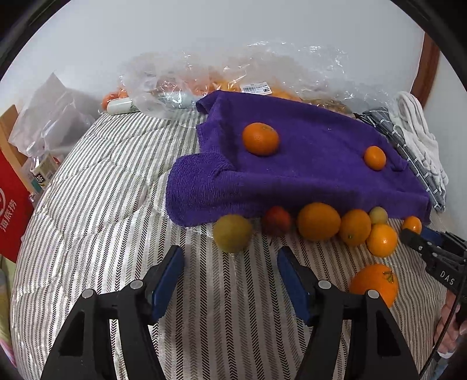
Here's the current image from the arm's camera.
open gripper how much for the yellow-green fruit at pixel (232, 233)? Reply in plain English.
The yellow-green fruit at pixel (232, 233) is roughly 2.7 cm across.

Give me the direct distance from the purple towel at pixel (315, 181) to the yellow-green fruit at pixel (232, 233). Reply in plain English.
The distance of the purple towel from the yellow-green fruit at pixel (232, 233) is about 7.6 cm.

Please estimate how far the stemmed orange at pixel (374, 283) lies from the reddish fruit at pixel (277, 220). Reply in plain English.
The real-world distance between the stemmed orange and the reddish fruit at pixel (277, 220) is approximately 8.9 cm.

